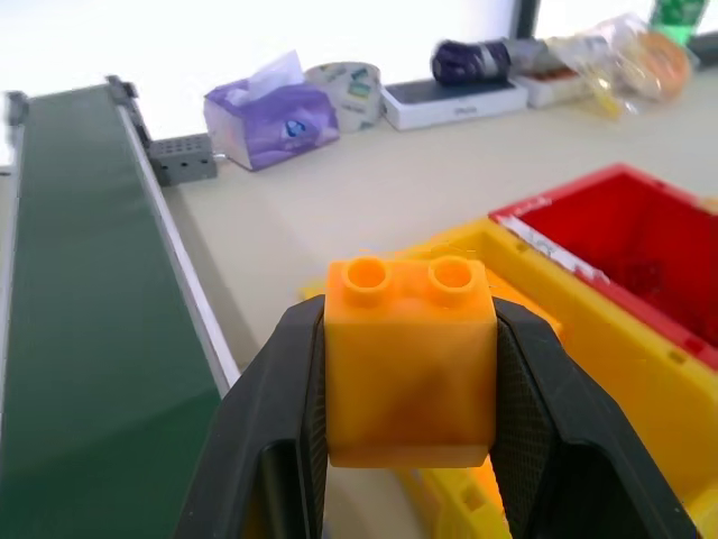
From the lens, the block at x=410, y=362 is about 3.2 in away.
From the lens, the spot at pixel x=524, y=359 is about 2.8 in away.
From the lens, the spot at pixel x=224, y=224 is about 15.8 in away.
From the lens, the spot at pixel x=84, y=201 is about 11.9 in away.
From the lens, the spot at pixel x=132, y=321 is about 8.2 in away.
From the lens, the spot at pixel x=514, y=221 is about 9.7 in away.
